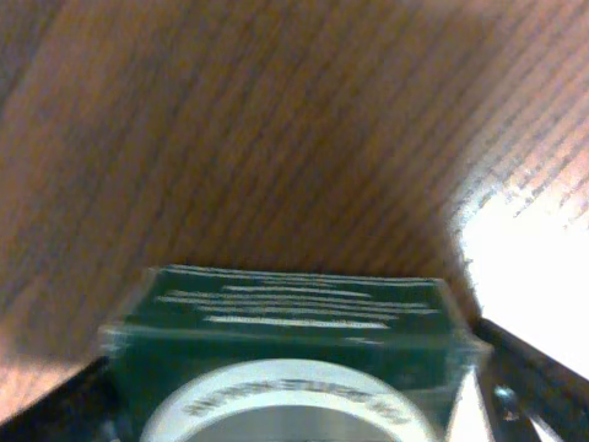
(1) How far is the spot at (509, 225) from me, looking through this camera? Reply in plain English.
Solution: 0.081 metres or so.
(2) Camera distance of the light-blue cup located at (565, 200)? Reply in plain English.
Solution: I'd need a view that shows the light-blue cup, and this one doesn't.
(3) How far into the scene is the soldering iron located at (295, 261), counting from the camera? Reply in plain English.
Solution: I can't see the soldering iron here.
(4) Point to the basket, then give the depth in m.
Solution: I can't find the basket in this picture.
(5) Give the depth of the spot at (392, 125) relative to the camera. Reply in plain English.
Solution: I'd say 0.074 metres.
